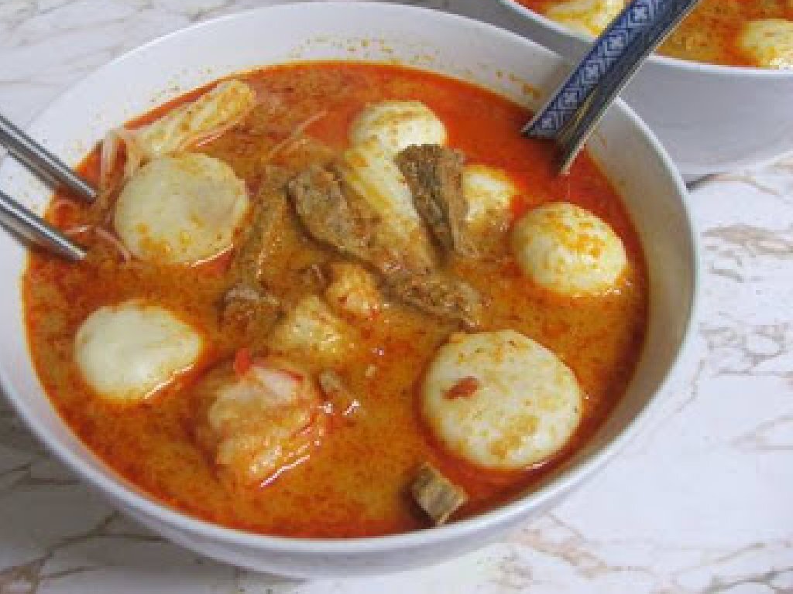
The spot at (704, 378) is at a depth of 40.9 centimetres.
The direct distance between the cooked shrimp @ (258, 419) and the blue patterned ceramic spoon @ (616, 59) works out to 14.2 centimetres.
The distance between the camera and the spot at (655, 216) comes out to 38.4 centimetres.
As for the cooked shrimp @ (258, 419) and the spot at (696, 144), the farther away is the spot at (696, 144).
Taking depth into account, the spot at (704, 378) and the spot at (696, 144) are 7.1 centimetres apart.
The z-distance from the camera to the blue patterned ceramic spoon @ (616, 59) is 39.1 centimetres.
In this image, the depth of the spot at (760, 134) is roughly 42.5 centimetres.
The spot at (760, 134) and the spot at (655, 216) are 6.3 centimetres apart.
